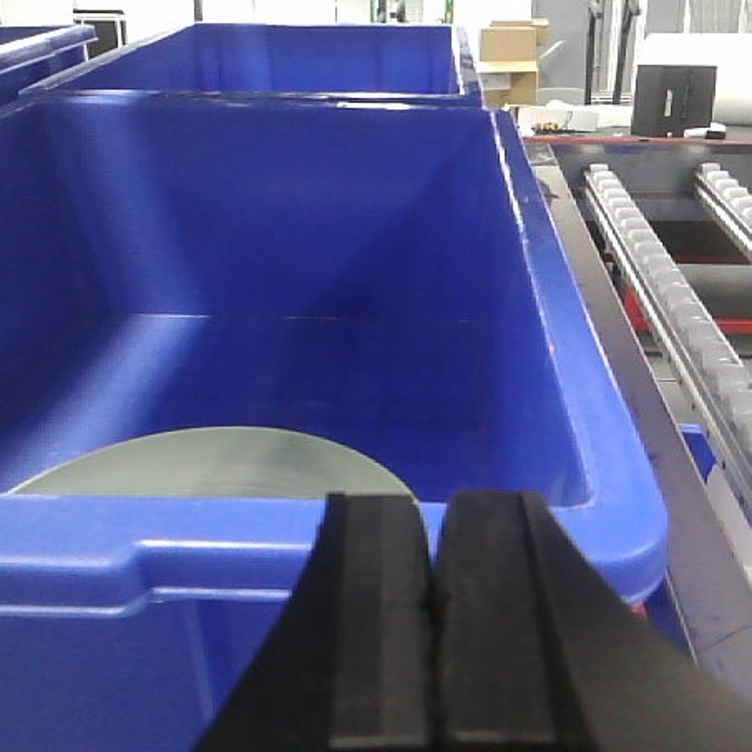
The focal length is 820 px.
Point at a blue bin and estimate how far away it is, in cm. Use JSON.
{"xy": [420, 63], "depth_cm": 100.7}
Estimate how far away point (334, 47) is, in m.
1.00
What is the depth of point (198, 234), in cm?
62.5
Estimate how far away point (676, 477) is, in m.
0.44
